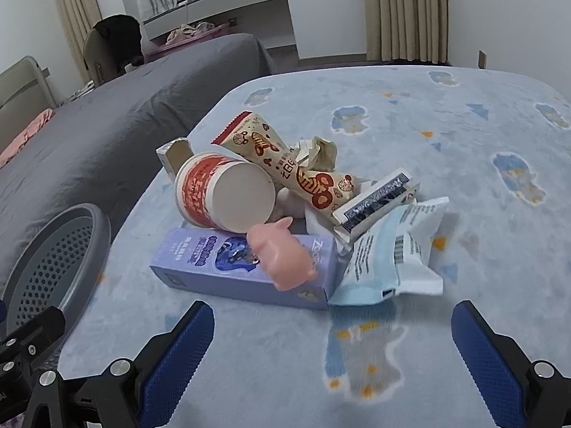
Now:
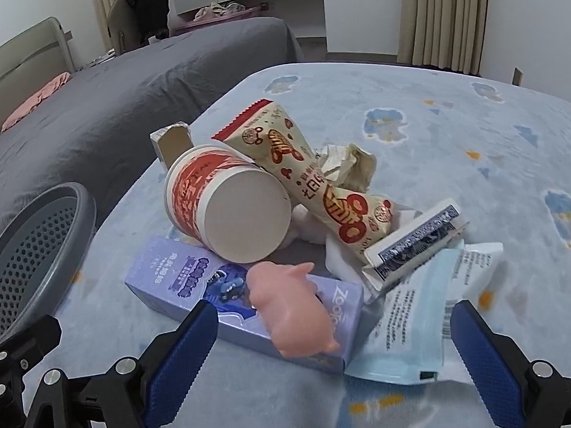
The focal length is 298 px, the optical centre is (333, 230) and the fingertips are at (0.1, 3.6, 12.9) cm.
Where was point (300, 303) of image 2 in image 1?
[285, 243]
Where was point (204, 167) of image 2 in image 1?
[206, 166]
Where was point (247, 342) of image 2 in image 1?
[252, 294]
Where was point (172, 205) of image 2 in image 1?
[183, 200]
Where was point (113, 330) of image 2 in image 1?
[140, 313]
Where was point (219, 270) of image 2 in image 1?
[225, 242]
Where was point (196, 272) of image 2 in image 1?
[208, 246]
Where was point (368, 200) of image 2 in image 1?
[333, 176]
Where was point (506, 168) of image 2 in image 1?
[457, 141]
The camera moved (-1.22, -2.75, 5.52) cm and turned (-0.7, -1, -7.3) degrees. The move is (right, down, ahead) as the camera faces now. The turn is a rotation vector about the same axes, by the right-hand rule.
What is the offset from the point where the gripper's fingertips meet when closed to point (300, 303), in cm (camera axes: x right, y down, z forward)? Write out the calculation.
In image 1: (285, 243)
Lens distortion: small
Without the rotation = (285, 243) rotated by (0.7, 1, 7.3) degrees = (289, 233)
Shift in y = 233 - 303 = -70 px
Pixels from centre = 233 - 230 = 3 px
Depth = (focal length × move down - pixels from centre × move ahead) / shift = (298 × (-2.75) - 3 × 5.52) / (-70) = (-819.5 - 16.56) / (-70) = -836.06 / (-70) = 11.9 cm
Right of the camera = (x - centre x) × depth / focal length = (300 - 333) × 11.9 / 298 = -1.3 cm
Down from the camera = (y - centre y) × depth / focal length = (303 - 230) × 11.9 / 298 = 2.9 cm
Offset = (right, down, depth) - fingertips = (-1.3, 2.9, 11.9) - (0.1, 3.6, 12.9) = (-1.4, -0.7, -1.0) cm
If I closed now, would that point be between the fingertips? yes
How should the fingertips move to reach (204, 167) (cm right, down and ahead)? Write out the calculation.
In image 1: (206, 166)
Lens distortion: too large to triangulate
Estimated depth ≈ 16.2 cm
Right of the camera ≈ -7.6 cm
Down from the camera ≈ -3.7 cm
Offset = (right, down, depth) - fingertips = (-7.6, -3.7, 16.2) - (0.1, 3.6, 12.9) = (-7.7, -7.3, 3.3) cm
If I closed now, would that point be between the fingertips? no
